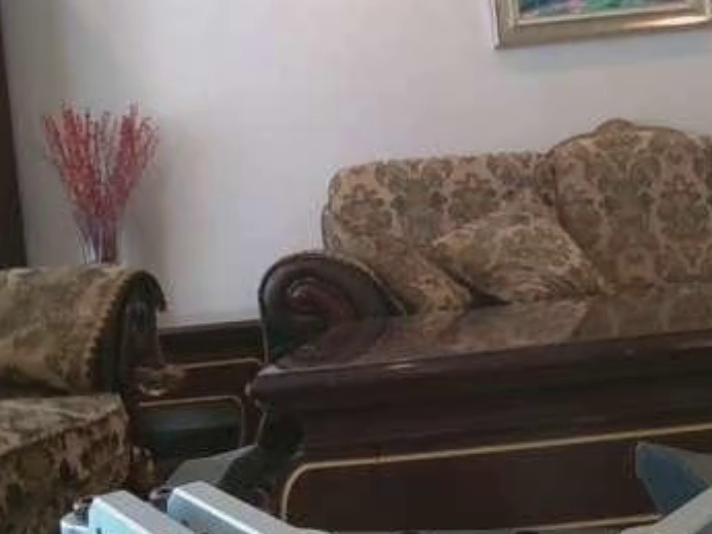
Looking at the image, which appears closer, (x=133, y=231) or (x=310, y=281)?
(x=310, y=281)

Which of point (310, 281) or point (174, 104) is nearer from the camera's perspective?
point (310, 281)

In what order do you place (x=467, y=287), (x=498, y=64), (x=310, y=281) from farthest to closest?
1. (x=498, y=64)
2. (x=467, y=287)
3. (x=310, y=281)

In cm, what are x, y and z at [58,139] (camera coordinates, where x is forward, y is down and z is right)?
(278.8, -42.7, -98.9)

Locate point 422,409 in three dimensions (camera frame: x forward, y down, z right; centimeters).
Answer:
(85.3, 15.0, 7.0)

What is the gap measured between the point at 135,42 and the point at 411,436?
2522mm

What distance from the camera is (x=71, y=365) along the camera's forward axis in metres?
1.42

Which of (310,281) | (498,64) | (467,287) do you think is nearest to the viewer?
(310,281)

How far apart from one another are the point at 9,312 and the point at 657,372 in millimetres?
1171

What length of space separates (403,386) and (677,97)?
2.40m

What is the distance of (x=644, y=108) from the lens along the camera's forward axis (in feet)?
9.36

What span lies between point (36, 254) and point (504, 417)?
2483 millimetres

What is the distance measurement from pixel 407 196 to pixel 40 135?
1.40 m

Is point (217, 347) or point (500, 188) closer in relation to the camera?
point (217, 347)

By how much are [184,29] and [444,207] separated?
1.19 m

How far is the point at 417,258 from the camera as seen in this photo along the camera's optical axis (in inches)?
87.71

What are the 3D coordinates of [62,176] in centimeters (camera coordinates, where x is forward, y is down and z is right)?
(281.9, -30.6, -98.6)

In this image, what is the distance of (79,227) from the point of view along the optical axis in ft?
9.29

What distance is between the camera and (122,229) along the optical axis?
9.894 feet

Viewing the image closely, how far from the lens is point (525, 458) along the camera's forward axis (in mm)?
855

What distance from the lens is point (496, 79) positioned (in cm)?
290.1

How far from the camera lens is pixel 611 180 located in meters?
2.59

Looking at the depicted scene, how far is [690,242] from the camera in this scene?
8.264ft
